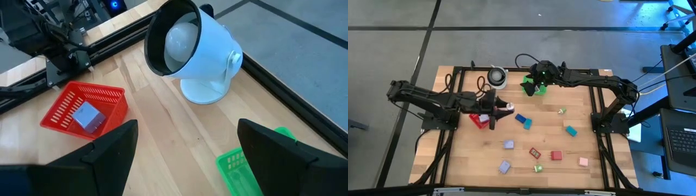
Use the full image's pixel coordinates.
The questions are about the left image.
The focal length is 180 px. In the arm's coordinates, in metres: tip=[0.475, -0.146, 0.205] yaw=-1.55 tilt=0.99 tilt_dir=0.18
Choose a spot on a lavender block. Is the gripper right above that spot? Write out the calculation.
Lavender block: at (87, 117)
Where the gripper would land: (210, 184)
Offset right in the image ≈ -0.237 m
Offset up in the image ≈ 0.128 m
Image right, in the arm's axes = (cos(yaw), sin(yaw)) = (cos(-1.55), sin(-1.55)) = (0.021, -1.000)
Image up, in the arm's axes = (-sin(yaw), cos(yaw)) = (1.000, 0.021)
Move = offset right * image right + offset up * image up = -0.237 * (0.021, -1.000) + 0.128 * (1.000, 0.021) = (0.123, 0.240) m
Target = tip + move = (0.475, -0.146) + (0.123, 0.240) = (0.598, 0.094) m
Distance to move = sqrt(0.123^2 + 0.240^2) = 0.270 m
Lined up (within 0.02 m)? 0.270 >= 0.02, so no
